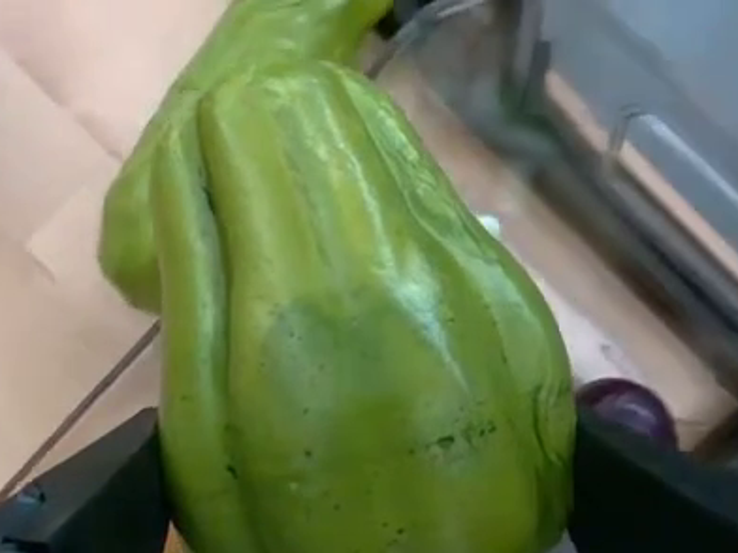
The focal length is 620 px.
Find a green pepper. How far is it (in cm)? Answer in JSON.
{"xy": [349, 358], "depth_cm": 8.8}
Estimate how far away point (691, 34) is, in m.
0.226
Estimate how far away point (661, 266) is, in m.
0.217
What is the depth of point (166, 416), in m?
0.096
